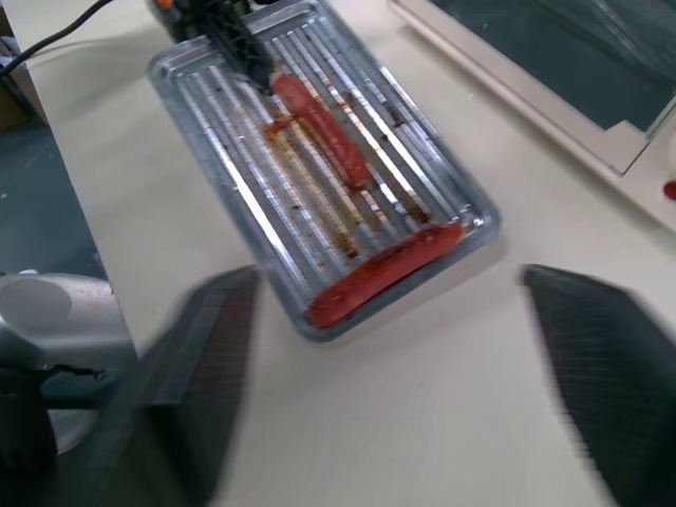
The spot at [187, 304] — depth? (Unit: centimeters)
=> Around 7.4 centimeters.
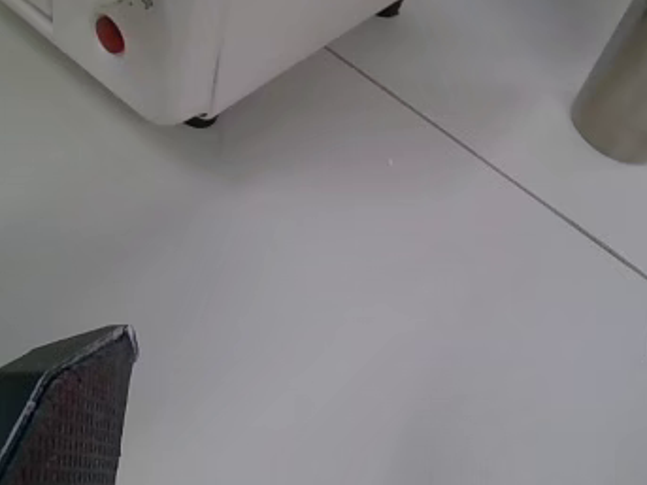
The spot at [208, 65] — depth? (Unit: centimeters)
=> Around 23.8 centimeters.
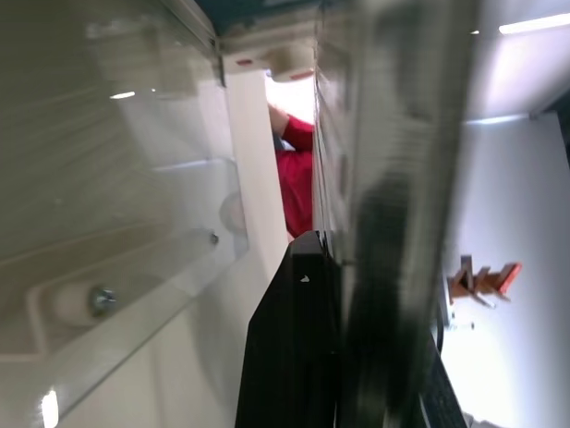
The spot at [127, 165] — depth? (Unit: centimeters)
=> Around 19.0 centimeters.
